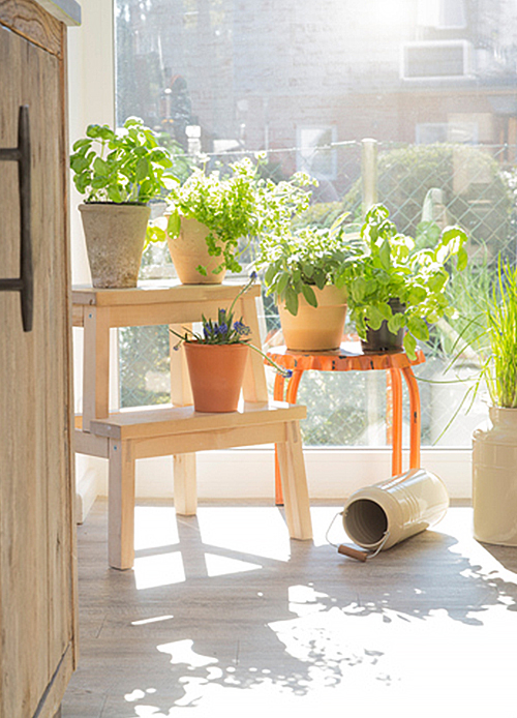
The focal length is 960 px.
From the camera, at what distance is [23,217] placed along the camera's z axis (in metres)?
1.16

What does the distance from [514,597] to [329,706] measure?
71 cm

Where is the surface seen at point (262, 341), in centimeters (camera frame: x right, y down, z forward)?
(1, -6, 320)

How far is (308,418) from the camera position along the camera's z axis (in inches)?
127

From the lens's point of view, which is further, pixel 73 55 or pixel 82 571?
pixel 73 55

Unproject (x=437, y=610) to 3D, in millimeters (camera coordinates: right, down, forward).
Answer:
(402, 564, 2150)

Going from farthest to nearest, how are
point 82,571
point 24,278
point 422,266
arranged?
point 422,266 → point 82,571 → point 24,278

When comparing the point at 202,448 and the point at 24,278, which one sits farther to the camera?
the point at 202,448

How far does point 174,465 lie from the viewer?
296 cm

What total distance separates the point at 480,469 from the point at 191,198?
42.4 inches

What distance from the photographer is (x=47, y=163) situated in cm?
143

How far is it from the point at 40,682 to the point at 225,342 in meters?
1.25

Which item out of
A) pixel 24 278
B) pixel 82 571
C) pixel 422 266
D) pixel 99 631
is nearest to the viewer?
pixel 24 278

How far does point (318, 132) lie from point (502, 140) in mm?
588

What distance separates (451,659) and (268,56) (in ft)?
6.58

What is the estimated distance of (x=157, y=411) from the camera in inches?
103

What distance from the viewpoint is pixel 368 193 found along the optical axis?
314 centimetres

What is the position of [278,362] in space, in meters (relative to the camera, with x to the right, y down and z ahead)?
(0.06, 0.01, 2.83)

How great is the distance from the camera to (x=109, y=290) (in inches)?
96.5

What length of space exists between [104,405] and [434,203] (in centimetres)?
134

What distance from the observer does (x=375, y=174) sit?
313 cm

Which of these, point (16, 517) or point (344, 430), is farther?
point (344, 430)

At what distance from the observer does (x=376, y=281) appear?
270cm
